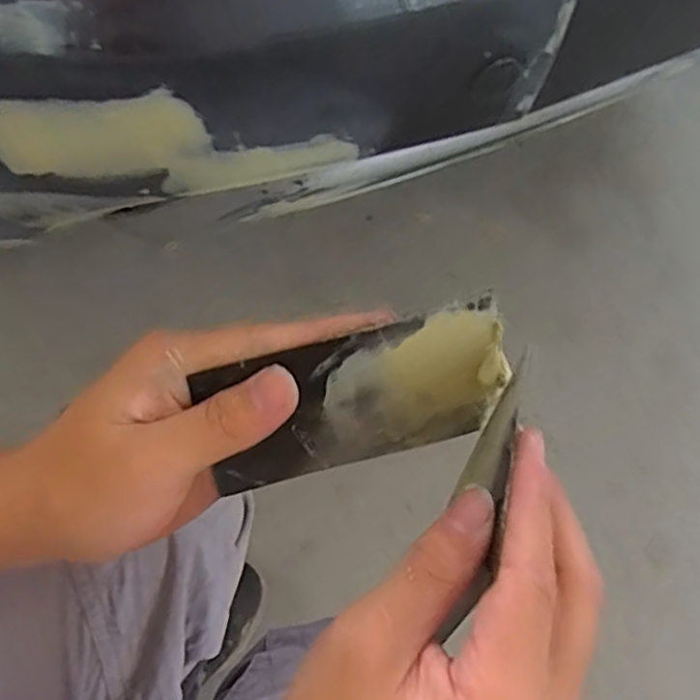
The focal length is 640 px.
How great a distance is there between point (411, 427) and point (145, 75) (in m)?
0.191

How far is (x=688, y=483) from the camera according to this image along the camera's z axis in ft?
2.659

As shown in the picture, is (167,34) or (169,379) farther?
(167,34)

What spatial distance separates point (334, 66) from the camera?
306 millimetres

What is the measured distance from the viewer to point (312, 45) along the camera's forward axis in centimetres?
29.1

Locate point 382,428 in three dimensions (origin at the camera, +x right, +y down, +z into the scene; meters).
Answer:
(0.013, 0.032, 0.258)

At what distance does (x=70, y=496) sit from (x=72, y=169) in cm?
19.0

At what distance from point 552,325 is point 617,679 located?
444 millimetres

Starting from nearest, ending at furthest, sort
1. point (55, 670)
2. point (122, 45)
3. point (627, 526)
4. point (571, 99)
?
point (122, 45)
point (55, 670)
point (571, 99)
point (627, 526)

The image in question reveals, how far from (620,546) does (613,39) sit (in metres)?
0.603

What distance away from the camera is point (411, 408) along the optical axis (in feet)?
0.825

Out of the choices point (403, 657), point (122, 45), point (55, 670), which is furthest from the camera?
point (55, 670)

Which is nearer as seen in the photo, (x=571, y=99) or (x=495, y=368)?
(x=495, y=368)

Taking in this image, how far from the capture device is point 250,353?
0.223m

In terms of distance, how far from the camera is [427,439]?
0.874 ft

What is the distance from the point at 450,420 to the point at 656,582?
0.659 m

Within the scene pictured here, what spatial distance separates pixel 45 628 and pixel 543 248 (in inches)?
32.20

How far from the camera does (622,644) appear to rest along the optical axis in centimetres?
73.6

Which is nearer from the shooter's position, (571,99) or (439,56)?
(439,56)

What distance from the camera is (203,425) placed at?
0.725 ft

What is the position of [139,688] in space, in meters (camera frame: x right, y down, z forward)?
(-0.112, 0.181, 0.343)

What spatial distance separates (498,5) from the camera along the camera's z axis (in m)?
0.308

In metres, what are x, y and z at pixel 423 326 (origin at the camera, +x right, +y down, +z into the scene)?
(0.025, -0.008, 0.218)
